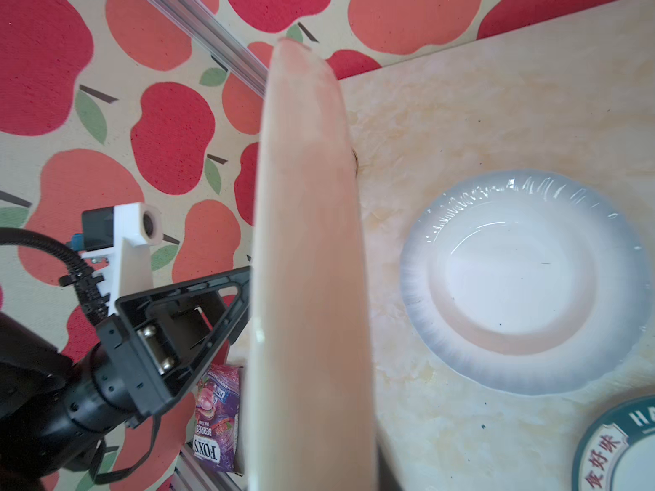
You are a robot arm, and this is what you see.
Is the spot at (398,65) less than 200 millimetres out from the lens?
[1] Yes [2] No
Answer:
2
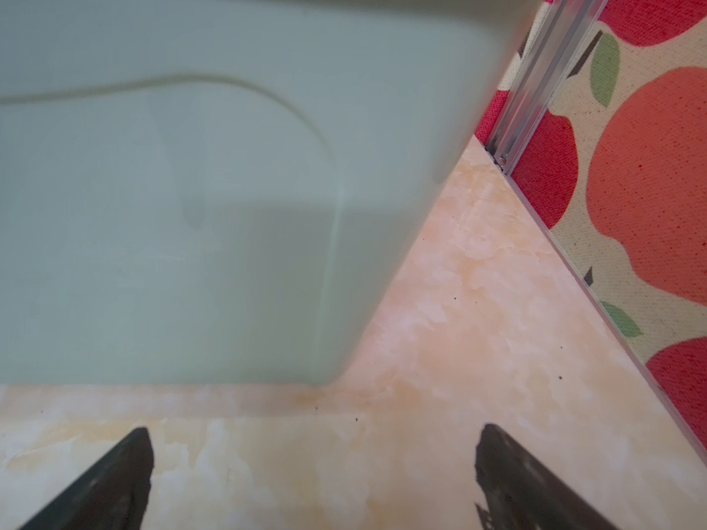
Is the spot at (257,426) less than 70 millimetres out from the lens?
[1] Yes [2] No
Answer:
2
